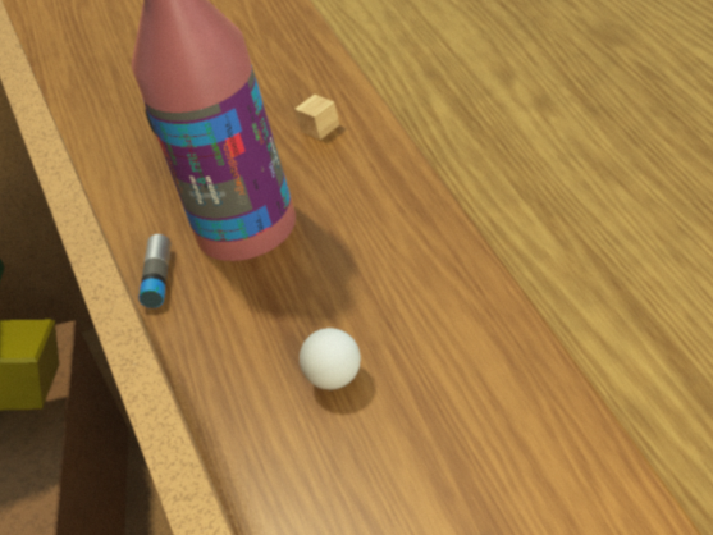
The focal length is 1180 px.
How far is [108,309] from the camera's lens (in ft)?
1.127

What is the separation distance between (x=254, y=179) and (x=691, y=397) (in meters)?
1.120

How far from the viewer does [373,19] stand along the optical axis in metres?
2.556

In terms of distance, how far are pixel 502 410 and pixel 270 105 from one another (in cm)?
32.8

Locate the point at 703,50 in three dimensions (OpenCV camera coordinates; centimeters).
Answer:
(66.0, -41.3, 223.5)

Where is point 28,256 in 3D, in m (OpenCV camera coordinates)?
(-0.174, -0.006, 0.629)

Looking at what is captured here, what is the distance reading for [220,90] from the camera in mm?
624

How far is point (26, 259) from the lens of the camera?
2.064 ft

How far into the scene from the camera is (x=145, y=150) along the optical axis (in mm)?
803

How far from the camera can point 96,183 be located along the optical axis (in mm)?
784

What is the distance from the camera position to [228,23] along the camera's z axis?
0.630 metres

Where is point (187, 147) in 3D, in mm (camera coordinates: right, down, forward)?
(-92, -65, 644)

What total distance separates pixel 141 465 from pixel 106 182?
25.5 centimetres

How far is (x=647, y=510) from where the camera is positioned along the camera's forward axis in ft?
1.694

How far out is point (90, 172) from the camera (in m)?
0.796
